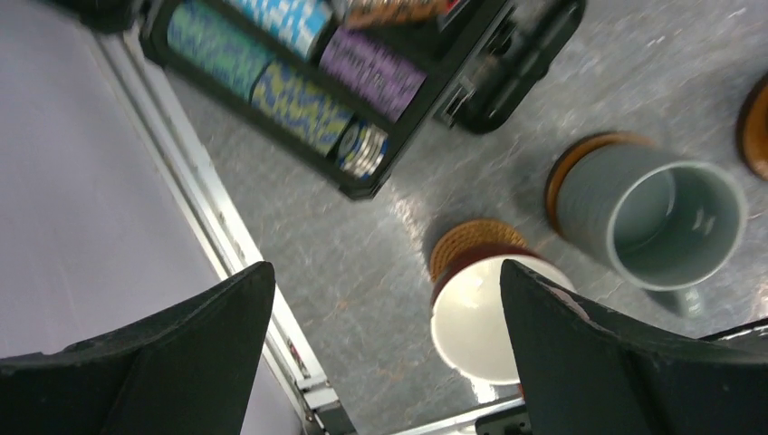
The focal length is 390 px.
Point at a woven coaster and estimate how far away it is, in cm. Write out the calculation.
Position in the image: (481, 231)
Edge pixels: (430, 259), (512, 227)
Apparent size = √((512 - 430)² + (259 - 227)²) = 88 px
Real size ≈ 7.8 cm
Depth = focal length · real size / apparent size = 390 · 7.8 / 88 = 34.6 cm
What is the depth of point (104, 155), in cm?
32.8
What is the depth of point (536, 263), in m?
0.277
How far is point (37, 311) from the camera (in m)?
0.235
